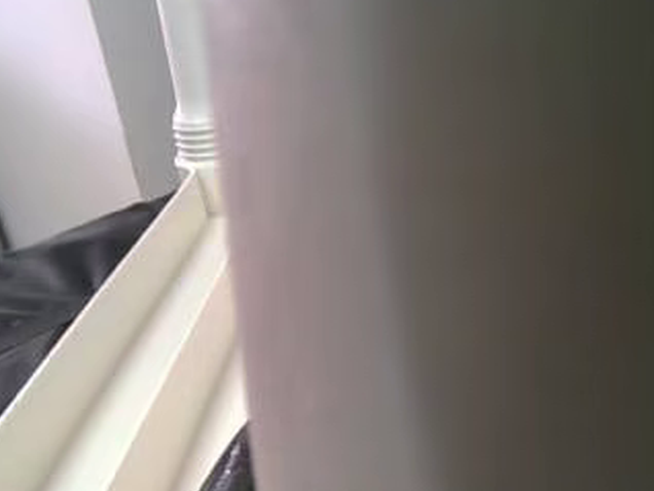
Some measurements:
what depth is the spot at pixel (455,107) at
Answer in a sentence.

From the lens, the spot at pixel (455,107) is about 6.0cm away.

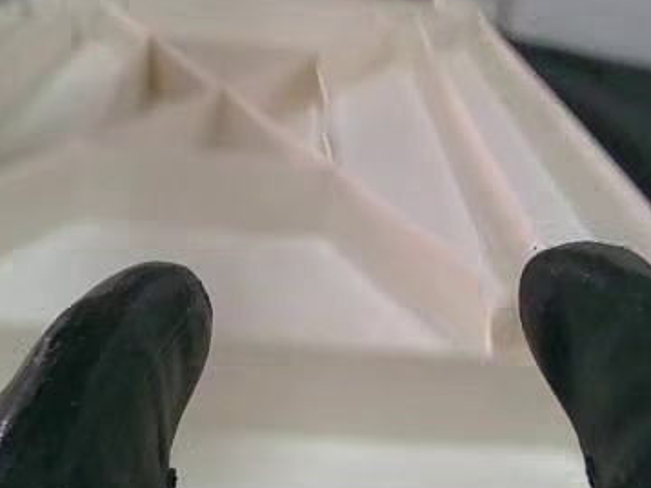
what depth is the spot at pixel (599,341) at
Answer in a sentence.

From the lens, the spot at pixel (599,341) is about 8.2cm away.

